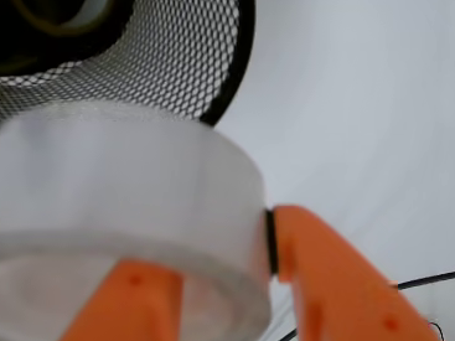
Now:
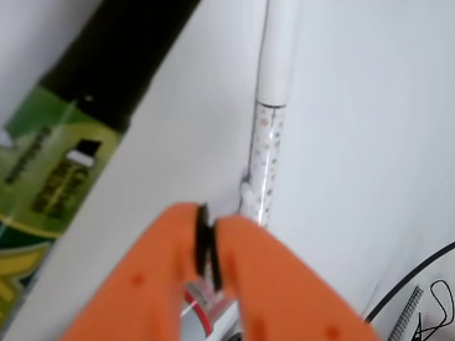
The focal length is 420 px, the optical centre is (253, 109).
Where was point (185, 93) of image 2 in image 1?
out of view
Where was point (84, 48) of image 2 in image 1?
out of view
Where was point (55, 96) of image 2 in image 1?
out of view
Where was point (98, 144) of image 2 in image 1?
out of view
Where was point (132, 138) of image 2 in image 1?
out of view
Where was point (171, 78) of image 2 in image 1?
out of view
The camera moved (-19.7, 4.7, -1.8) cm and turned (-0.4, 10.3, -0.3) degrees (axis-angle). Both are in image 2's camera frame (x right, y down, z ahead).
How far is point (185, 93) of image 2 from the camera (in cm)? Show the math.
Same point in image 1: out of view, so can't triangulate
Depth ≈ 11.8 cm
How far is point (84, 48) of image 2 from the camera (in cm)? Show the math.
Same point in image 1: out of view, so can't triangulate
Depth ≈ 8.0 cm
